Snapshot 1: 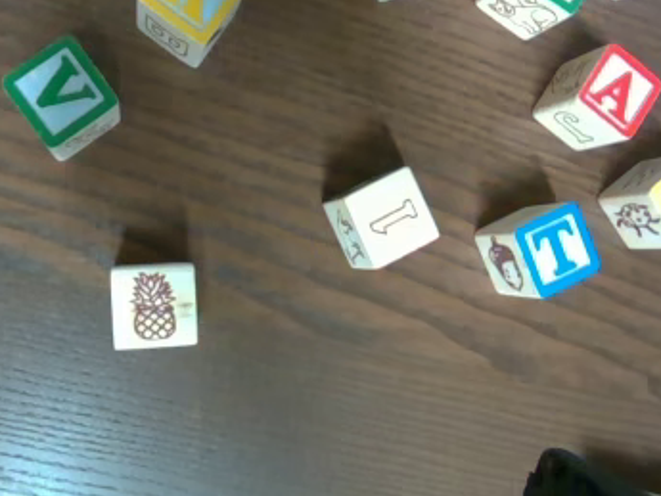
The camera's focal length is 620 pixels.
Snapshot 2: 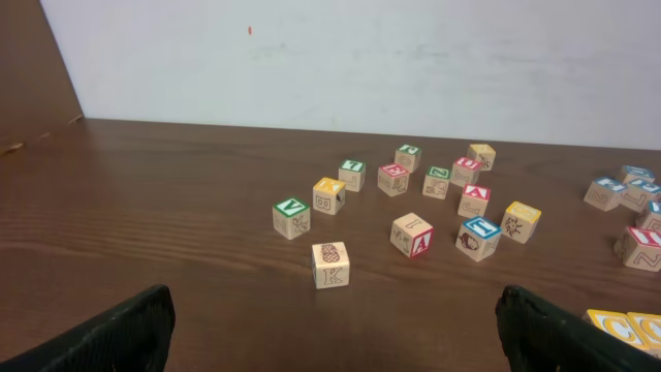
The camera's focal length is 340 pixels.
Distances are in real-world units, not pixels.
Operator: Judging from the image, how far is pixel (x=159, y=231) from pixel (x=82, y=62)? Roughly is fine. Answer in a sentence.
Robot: A straight line from pixel (x=159, y=231) to pixel (x=82, y=62) would be 446 mm long.
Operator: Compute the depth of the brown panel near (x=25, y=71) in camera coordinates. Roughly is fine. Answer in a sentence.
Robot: The brown panel near (x=25, y=71) appears at a camera distance of 544 mm.
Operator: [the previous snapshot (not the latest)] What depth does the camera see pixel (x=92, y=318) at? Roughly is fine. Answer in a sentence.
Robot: Measured from the camera, pixel (x=92, y=318) is 237 mm away.
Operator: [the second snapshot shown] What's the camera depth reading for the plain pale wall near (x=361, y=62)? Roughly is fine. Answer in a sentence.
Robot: The distance from the camera to the plain pale wall near (x=361, y=62) is 559 mm.
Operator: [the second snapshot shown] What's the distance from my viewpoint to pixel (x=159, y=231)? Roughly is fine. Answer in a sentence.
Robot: Relative to the camera, pixel (x=159, y=231) sits at a depth of 371 mm.
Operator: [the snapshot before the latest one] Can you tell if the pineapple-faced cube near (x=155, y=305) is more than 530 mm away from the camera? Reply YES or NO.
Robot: NO.
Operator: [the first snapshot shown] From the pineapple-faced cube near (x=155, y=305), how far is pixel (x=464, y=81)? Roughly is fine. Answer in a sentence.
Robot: The direct distance between the pineapple-faced cube near (x=155, y=305) and pixel (x=464, y=81) works out to 168 mm.
